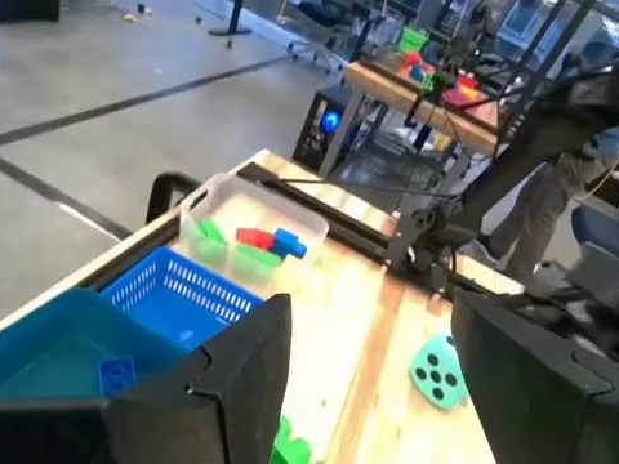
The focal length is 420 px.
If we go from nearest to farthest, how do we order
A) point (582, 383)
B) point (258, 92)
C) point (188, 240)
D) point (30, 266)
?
point (582, 383)
point (188, 240)
point (30, 266)
point (258, 92)

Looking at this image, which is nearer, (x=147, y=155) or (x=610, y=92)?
(x=610, y=92)

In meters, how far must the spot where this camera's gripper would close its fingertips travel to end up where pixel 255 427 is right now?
0.05

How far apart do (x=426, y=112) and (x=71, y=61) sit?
7.649 ft

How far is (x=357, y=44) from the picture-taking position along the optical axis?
3.76m

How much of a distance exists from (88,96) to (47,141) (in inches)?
22.78

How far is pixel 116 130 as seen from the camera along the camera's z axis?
2.35 m

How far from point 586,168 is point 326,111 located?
1.37m

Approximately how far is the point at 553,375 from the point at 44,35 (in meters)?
3.66

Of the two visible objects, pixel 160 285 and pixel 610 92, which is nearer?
pixel 610 92

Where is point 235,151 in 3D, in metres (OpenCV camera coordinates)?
(-0.450, -0.494, 2.612)

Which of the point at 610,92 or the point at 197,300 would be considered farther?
the point at 197,300

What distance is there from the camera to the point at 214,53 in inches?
150.08

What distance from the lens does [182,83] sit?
3.11 meters

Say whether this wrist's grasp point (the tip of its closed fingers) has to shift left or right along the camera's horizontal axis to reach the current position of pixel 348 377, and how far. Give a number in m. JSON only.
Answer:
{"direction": "right", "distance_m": 0.034}

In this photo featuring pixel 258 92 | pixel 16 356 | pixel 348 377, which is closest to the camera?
pixel 16 356

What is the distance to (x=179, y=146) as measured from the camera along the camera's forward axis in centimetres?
243.5

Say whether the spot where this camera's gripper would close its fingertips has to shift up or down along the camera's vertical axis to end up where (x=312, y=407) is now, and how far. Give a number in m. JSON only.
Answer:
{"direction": "down", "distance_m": 0.188}

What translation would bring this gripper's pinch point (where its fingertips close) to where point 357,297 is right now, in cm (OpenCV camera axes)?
(6.1, 8.6, 56.5)

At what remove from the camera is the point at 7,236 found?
1586 mm

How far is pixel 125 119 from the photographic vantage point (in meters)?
2.47

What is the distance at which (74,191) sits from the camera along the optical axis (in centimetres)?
187.4

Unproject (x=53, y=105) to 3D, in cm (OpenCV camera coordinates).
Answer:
(-136.7, -68.0, 233.5)

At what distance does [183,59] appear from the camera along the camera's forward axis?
11.316 feet

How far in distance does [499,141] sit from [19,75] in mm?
2578

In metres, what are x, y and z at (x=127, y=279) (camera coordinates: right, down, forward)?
(-0.204, 0.053, 0.484)

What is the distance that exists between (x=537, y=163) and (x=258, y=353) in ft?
1.91
